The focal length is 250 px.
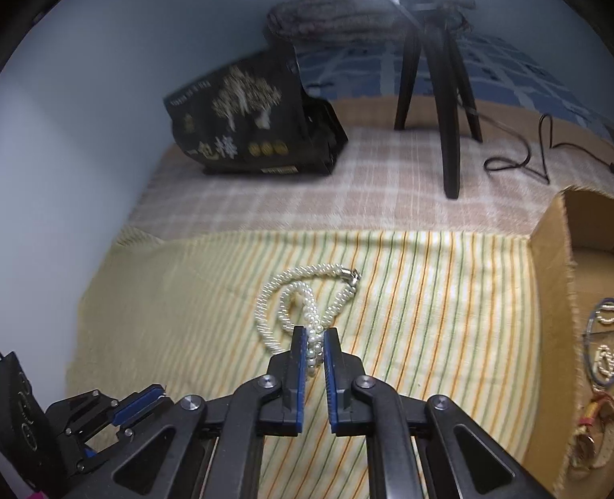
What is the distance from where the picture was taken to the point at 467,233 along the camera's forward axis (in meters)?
0.16

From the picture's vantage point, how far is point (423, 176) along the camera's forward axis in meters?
0.22

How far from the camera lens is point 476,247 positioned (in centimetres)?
15.7

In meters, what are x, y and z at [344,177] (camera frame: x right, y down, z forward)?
(0.039, -0.076, 0.252)

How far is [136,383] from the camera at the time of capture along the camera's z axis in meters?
0.20

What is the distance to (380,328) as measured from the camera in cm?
15.7

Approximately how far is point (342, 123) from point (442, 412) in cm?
34.4

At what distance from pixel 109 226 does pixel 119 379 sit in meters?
0.32

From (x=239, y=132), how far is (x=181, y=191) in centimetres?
17.6

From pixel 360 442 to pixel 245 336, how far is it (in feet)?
0.40

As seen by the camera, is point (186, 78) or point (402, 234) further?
point (186, 78)

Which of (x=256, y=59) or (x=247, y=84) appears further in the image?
(x=247, y=84)

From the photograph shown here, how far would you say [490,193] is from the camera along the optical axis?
0.18 meters

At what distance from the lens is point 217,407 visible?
0.07 meters

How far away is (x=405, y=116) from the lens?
251 mm

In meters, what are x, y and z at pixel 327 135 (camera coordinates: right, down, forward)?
(0.021, -0.122, 0.245)

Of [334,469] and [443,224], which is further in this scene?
[443,224]
